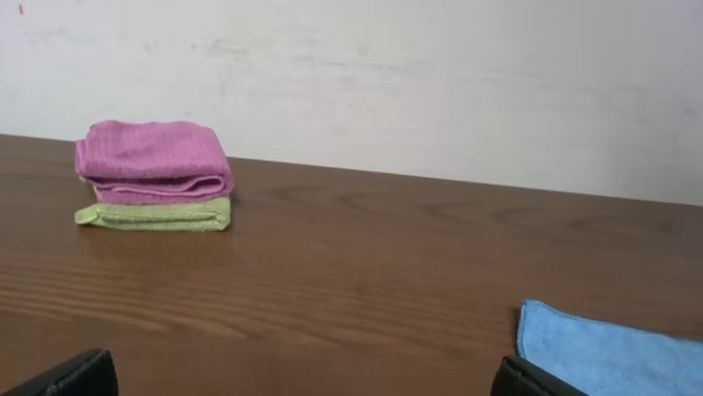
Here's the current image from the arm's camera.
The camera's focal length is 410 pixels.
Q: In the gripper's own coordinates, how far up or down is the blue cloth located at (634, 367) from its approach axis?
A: Move 7 in down.
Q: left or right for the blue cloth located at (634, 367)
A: The answer is right.
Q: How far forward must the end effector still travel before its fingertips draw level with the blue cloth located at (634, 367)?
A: Looks like 7 in.
